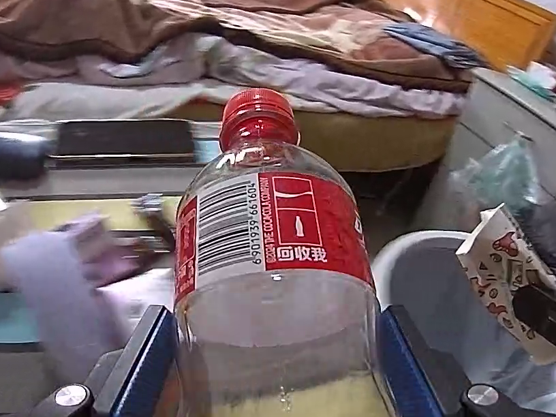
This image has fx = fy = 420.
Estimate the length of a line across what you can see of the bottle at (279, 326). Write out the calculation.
Real span ≈ 5.1 cm
Edges: (178, 326), (374, 326)
Span in pixels = 374 - 178 = 196 px
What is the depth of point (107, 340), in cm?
17.6
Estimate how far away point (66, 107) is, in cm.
72.0
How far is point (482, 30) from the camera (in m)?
1.33
